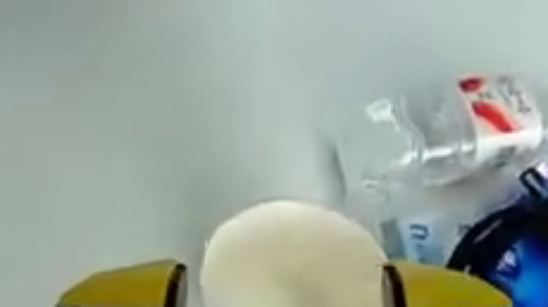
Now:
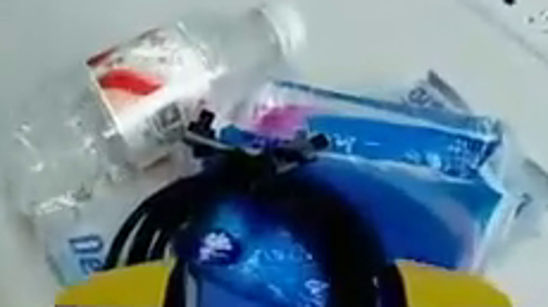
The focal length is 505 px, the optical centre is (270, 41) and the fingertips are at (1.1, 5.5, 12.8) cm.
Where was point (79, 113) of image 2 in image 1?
[443, 122]
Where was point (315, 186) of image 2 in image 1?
out of view
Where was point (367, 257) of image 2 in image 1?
out of view
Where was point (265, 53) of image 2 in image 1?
out of view
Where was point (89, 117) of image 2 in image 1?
[456, 132]
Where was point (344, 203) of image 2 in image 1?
out of view
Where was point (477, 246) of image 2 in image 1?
out of view
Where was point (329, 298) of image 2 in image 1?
out of view
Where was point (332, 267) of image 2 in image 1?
out of view
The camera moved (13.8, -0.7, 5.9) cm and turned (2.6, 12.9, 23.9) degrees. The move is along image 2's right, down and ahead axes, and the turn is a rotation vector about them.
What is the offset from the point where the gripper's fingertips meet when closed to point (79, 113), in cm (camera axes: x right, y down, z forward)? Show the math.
In image 1: (443, 122)
Lens distortion: too large to triangulate
Depth by eye ≈ 21.7 cm
Right of the camera ≈ -8.7 cm
Down from the camera ≈ 3.3 cm
Offset = (right, down, depth) - fingertips = (-8.7, 3.3, 21.7) - (1.1, 5.5, 12.8) = (-9.8, -2.2, 8.9) cm
Would closing now pinch that exact spot? no
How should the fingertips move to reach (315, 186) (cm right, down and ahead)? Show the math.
In image 1: out of view, so can't triangulate
Depth by eye ≈ 19.6 cm
Right of the camera ≈ 1.8 cm
Down from the camera ≈ 5.8 cm
Offset = (right, down, depth) - fingertips = (1.8, 5.8, 19.6) - (1.1, 5.5, 12.8) = (0.7, 0.3, 6.8) cm
Would closing now pinch that exact spot? no
